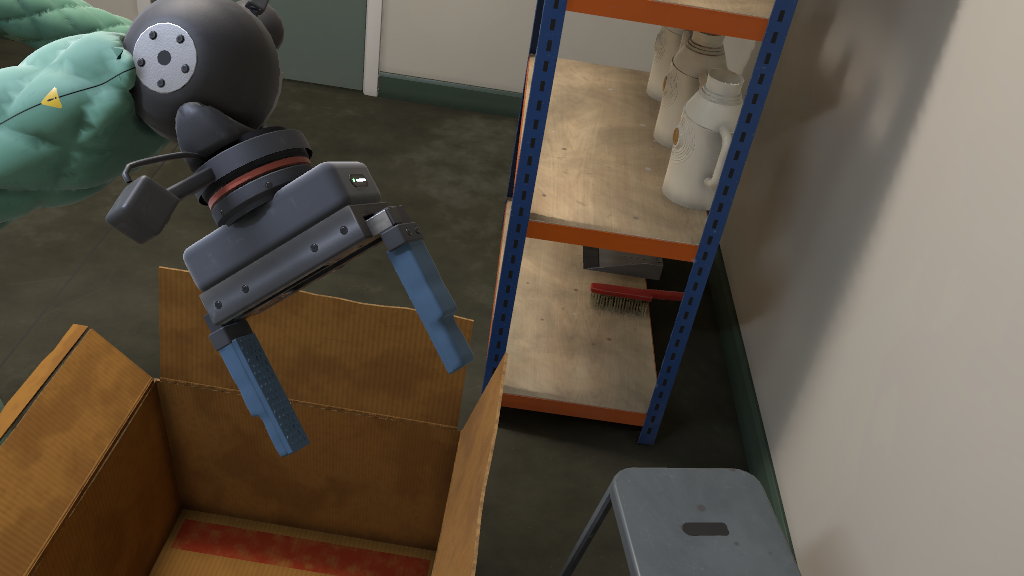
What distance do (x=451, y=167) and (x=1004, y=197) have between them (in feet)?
6.811

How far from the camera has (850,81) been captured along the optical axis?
6.147ft

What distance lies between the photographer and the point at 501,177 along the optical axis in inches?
121.71

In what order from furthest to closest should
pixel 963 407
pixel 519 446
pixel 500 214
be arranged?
pixel 500 214, pixel 519 446, pixel 963 407

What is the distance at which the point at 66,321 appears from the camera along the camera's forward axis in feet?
7.220

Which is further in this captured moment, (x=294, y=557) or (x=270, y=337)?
(x=294, y=557)

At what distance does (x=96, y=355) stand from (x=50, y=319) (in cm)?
80.0

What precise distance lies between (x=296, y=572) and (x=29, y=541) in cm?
54.3

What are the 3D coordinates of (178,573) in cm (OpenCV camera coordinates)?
(-61.9, 53.0, 167.4)

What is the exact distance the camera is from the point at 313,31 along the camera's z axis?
3354 mm

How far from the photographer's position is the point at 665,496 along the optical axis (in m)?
1.362

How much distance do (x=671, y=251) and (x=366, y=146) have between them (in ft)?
5.290

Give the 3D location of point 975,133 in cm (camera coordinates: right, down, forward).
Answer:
(69.2, -23.1, 134.7)

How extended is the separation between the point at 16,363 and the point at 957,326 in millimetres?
1937

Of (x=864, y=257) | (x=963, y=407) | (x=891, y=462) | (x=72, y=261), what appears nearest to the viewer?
(x=963, y=407)

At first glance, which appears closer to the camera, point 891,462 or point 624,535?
point 624,535

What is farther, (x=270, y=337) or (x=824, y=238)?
(x=824, y=238)

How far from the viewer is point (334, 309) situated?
4.989 ft

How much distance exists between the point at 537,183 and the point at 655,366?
594 millimetres

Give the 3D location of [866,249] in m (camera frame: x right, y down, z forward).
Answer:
(0.657, -0.071, 1.673)

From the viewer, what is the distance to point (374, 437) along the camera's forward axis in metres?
1.636

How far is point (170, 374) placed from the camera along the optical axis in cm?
160.1

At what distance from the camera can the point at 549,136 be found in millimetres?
2110
